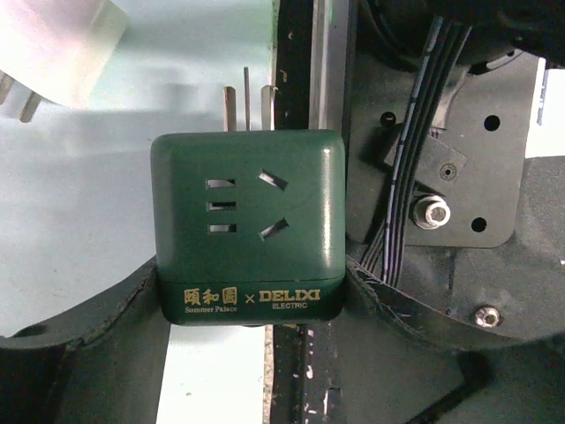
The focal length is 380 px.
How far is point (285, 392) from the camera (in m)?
0.182
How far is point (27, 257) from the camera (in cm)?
17.2
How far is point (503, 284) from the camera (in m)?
0.161
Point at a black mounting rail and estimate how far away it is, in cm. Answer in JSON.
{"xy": [292, 71], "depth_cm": 15.6}
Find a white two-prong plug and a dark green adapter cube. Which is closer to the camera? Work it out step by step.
White two-prong plug: pixel (46, 40), depth ≈ 13.2 cm
Dark green adapter cube: pixel (248, 225), depth ≈ 10.6 cm
Comparison: 10.6 < 13.2
Closer: dark green adapter cube
